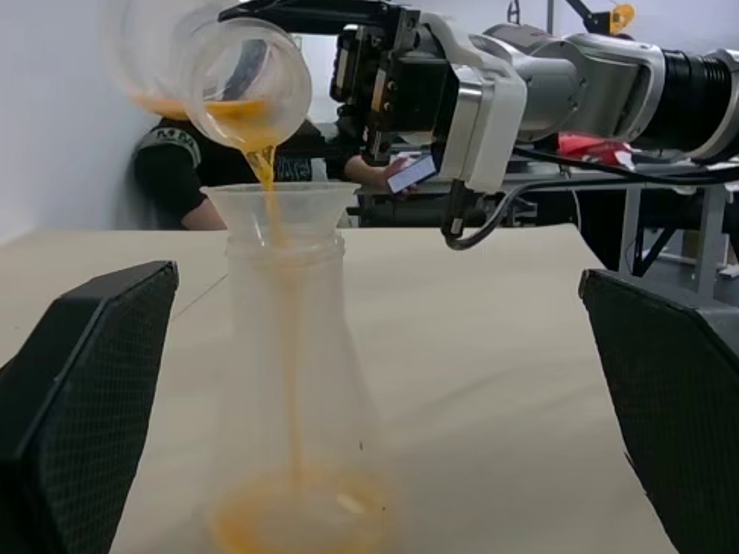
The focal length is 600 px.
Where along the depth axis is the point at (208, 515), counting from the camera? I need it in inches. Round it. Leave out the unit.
11
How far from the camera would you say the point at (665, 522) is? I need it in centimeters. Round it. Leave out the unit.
8
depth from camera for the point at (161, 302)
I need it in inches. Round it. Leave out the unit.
4
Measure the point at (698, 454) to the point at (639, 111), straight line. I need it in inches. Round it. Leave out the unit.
11
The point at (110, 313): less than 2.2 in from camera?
No.
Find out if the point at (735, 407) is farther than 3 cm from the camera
Yes.
